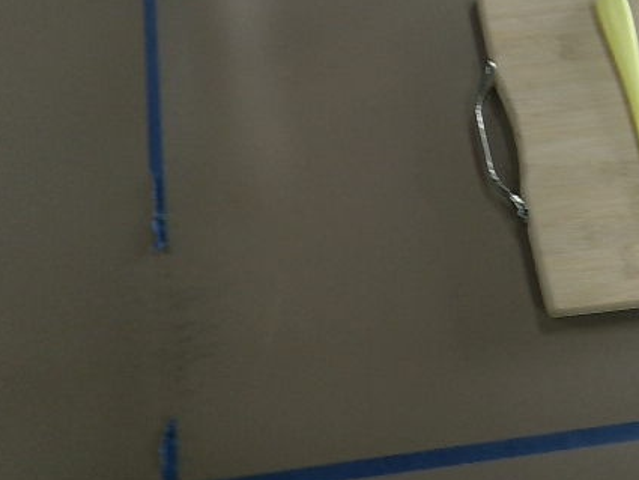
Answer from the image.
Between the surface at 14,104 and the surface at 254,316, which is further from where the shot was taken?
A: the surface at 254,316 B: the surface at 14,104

B

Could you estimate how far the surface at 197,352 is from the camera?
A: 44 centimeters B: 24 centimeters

A

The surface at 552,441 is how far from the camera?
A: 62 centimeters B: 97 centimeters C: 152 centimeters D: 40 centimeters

D

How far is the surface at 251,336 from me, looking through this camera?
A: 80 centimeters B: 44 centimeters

B

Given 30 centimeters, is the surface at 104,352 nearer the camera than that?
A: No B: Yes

A

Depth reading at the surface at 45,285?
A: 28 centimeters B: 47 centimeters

B

